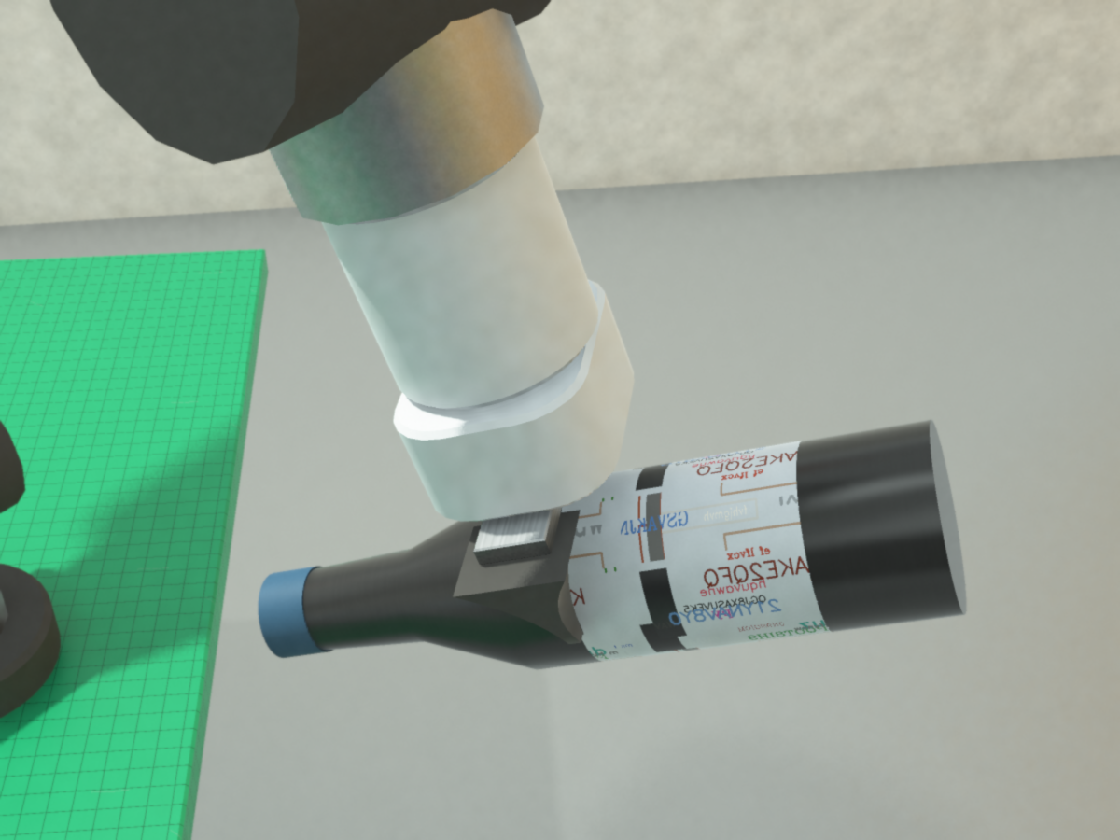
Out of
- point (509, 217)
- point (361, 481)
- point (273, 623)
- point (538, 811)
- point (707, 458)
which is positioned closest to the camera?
point (509, 217)

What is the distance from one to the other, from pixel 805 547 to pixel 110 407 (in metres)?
0.848

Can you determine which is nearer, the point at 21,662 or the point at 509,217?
the point at 509,217

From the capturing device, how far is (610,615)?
47.5cm

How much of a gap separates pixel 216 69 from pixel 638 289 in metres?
2.513

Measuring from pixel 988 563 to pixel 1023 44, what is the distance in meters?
1.302

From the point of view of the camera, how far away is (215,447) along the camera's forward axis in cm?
114.9

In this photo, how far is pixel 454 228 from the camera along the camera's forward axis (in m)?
0.400

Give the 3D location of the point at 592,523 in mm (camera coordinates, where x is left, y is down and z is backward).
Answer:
(-10, 32, -477)

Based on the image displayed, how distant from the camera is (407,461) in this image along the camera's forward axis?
8.045 ft

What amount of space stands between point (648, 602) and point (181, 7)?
0.222 meters

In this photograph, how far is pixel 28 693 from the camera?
0.944 metres

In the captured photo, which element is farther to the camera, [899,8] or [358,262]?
[899,8]

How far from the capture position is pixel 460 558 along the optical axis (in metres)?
0.494

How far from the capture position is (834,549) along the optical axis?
0.450 metres

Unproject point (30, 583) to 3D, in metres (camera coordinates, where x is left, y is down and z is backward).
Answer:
(0.338, 0.104, -0.982)

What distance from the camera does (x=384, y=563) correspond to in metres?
0.517
